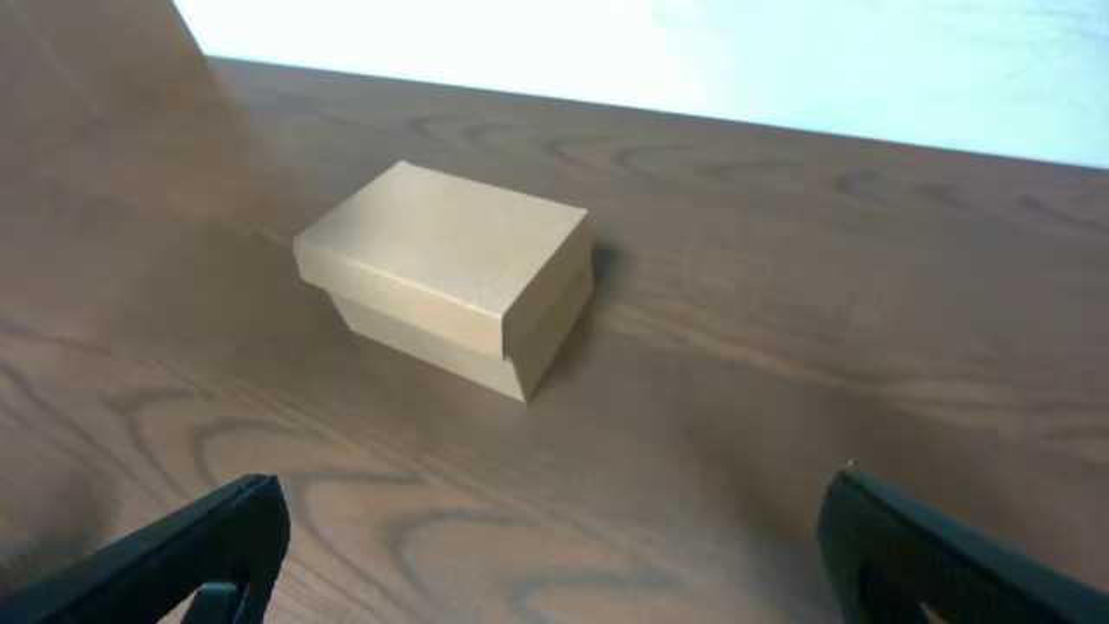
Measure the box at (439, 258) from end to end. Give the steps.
Physical size ≈ 22.7 cm
Endpoints: (328, 212), (579, 316)
Size in the image = sqrt((579 - 328)^2 + (316 - 212)^2) = 272 px
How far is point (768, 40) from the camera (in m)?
0.603
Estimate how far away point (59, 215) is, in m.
0.709
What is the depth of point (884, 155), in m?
0.608
